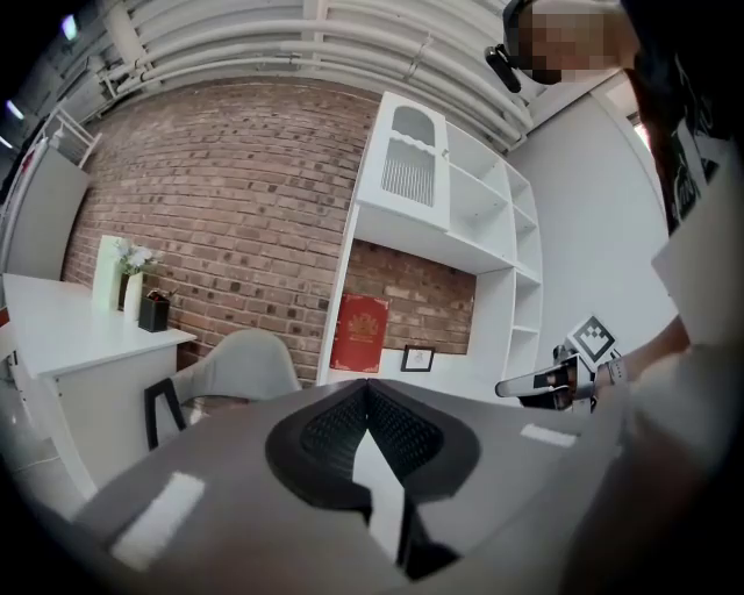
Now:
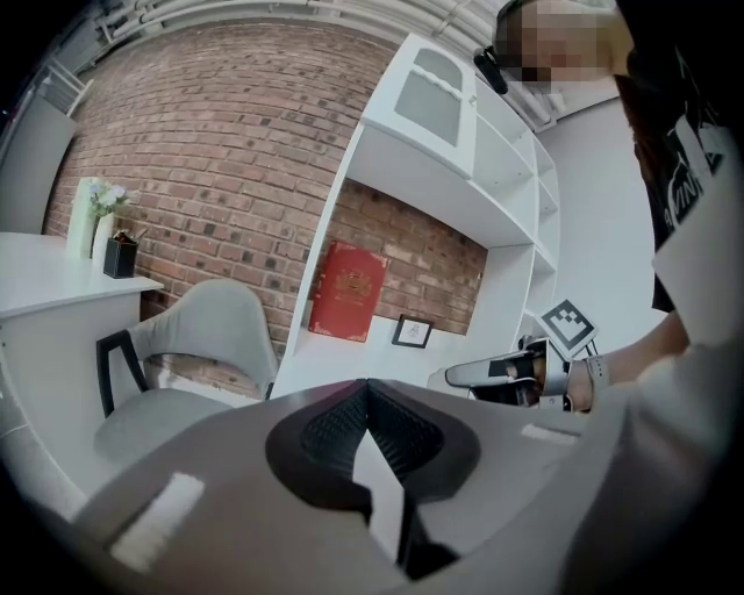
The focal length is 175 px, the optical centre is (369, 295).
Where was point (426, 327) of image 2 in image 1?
[428, 353]
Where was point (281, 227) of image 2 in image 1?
[298, 282]
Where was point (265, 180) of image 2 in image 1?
[280, 243]
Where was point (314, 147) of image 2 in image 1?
[317, 210]
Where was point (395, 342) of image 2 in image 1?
[404, 369]
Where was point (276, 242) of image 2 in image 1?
[294, 295]
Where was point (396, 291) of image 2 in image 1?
[400, 324]
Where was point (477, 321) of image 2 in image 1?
[474, 341]
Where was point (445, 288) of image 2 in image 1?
[443, 316]
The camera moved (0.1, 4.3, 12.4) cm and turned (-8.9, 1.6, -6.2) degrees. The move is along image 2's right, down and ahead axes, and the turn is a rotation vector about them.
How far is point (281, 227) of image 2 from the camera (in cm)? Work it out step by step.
Same point in image 1: (298, 282)
Lens distortion: too large to triangulate
Depth ≈ 54.5 cm
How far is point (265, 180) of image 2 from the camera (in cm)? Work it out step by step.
Same point in image 1: (280, 243)
Lens distortion: too large to triangulate
Depth ≈ 50.3 cm
